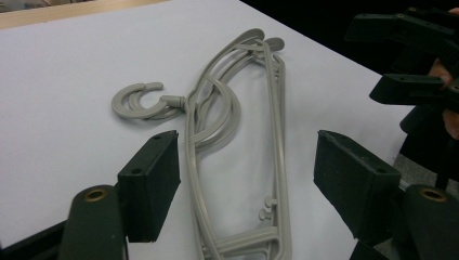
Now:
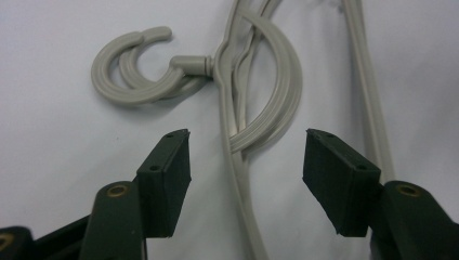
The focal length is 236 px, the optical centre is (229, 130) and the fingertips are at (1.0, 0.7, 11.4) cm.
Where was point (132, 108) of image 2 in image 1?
[132, 123]
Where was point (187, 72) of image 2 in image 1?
[169, 104]
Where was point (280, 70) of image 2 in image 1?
[224, 105]
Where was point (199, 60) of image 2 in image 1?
[177, 98]
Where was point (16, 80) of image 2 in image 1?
[64, 102]
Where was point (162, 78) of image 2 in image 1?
[154, 106]
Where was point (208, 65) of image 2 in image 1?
[182, 101]
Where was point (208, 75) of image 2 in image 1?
[181, 107]
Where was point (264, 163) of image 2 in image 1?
[211, 158]
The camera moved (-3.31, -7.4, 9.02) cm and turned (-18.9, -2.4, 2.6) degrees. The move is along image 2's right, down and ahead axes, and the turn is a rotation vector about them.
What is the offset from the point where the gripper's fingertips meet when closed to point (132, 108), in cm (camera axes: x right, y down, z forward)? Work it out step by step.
Match in image 1: (132, 123)
Lens distortion: small
With the camera's turn undone = (132, 123) rotated by (18.9, 2.4, -2.6) degrees = (136, 47)
Disparity in y = 47 - 108 = -61 px
Pixels from centre = 47 - 130 = -83 px
Depth = (focal length * move down - pixels from centre * move ahead) / disparity = (236 * (-7.4) - (-83) * 9.02) / (-61) = (-1746.4 - (-748.66)) / (-61) = -997.74 / (-61) = 16.4 cm
Right of the camera = (x - centre x) * depth / focal length = (132 - 229) * 16.4 / 236 = -6.7 cm
Down from the camera = (y - centre y) * depth / focal length = (108 - 130) * 16.4 / 236 = -1.5 cm
From the fingertips = (right, down, depth) - fingertips = (-6.7, -1.5, 16.4) - (1.0, 0.7, 11.4) = (-7.7, -2.2, 5.0) cm
Between the fingers? no
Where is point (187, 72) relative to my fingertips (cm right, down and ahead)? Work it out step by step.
Match in image 1: (169, 104)
Lens distortion: small
With the camera's turn undone = (169, 104) rotated by (18.9, 2.4, -2.6) degrees = (171, 23)
Disparity in y = 23 - 72 = -49 px
Pixels from centre = 23 - 130 = -107 px
Depth = (focal length * move down - pixels from centre * move ahead) / disparity = (236 * (-7.4) - (-107) * 9.02) / (-49) = (-1746.4 - (-965.14)) / (-49) = -781.26 / (-49) = 15.9 cm
Right of the camera = (x - centre x) * depth / focal length = (187 - 229) * 15.9 / 236 = -2.8 cm
Down from the camera = (y - centre y) * depth / focal length = (72 - 130) * 15.9 / 236 = -3.9 cm
From the fingertips = (right, down, depth) - fingertips = (-2.8, -3.9, 15.9) - (1.0, 0.7, 11.4) = (-3.8, -4.6, 4.5) cm
Between the fingers? no
